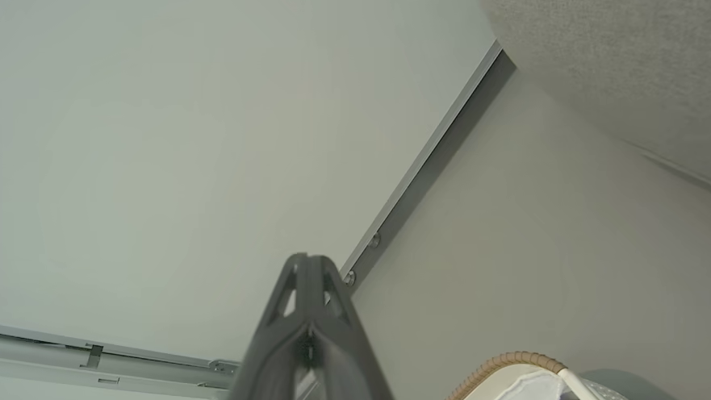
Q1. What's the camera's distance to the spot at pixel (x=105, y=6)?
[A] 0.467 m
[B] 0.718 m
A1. [A]

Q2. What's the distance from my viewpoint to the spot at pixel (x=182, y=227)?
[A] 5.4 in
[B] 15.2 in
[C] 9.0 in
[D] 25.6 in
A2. [D]

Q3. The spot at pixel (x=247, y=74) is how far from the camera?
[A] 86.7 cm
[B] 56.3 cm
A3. [B]

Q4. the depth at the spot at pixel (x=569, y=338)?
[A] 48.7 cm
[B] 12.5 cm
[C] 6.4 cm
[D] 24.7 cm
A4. [A]

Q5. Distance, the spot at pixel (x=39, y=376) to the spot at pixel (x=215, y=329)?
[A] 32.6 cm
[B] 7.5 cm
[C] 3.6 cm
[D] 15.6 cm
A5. [A]

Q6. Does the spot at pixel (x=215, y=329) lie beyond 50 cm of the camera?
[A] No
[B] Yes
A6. [B]

